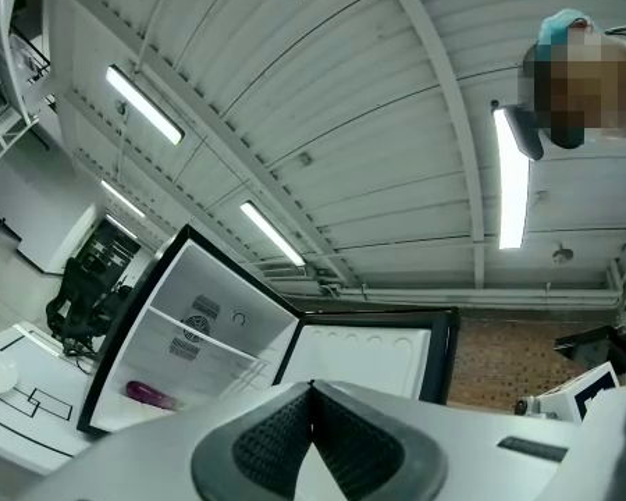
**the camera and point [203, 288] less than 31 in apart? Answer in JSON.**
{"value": true}

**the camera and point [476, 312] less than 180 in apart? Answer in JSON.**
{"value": true}

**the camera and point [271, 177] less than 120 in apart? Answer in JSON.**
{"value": true}

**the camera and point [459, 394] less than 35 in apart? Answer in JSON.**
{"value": false}

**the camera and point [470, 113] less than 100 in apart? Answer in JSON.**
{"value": true}

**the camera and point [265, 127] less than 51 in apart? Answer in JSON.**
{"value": false}

